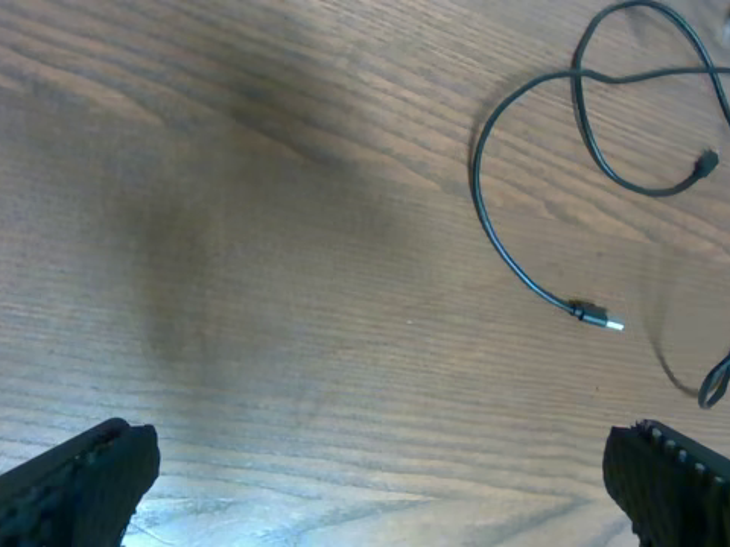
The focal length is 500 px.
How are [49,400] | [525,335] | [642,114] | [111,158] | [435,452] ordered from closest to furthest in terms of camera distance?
[49,400]
[111,158]
[435,452]
[525,335]
[642,114]

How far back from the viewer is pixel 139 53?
259 mm

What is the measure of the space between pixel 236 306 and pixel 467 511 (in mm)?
176

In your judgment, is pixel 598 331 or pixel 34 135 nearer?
pixel 34 135

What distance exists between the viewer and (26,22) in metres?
0.24

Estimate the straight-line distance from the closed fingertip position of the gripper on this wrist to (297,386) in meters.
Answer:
0.17

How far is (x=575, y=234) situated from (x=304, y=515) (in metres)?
0.25

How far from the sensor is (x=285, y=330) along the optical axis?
26.3cm

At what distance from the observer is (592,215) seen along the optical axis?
0.34 meters

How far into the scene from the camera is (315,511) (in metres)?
0.26

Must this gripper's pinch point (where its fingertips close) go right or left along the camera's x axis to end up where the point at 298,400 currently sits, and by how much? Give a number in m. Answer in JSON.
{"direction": "left", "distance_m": 0.037}

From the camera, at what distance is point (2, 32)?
0.787 ft

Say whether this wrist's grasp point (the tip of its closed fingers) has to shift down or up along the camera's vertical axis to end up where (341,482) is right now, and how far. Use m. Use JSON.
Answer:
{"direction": "down", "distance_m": 0.077}

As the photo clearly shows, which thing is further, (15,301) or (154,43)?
(154,43)

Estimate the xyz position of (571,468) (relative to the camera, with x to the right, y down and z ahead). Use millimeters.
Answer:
(132, 125, 309)

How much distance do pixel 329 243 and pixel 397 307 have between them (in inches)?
2.12

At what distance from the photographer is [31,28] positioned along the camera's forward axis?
24.4 cm

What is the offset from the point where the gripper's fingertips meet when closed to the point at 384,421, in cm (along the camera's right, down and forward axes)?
(0.8, 4.8, 17.9)

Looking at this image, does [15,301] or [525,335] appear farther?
[525,335]

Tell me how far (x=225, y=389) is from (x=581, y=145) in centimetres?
29.2

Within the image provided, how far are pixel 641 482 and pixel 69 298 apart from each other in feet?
0.78

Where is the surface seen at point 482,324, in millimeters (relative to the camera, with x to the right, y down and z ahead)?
(73, 31, 303)

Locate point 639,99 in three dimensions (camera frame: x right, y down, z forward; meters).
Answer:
(0.218, -0.138, 0.380)

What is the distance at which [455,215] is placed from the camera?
12.12 inches

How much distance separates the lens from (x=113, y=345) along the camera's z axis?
9.30 inches

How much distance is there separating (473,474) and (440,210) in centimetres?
15.9

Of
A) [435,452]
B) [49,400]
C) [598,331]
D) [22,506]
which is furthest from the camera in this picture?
[598,331]
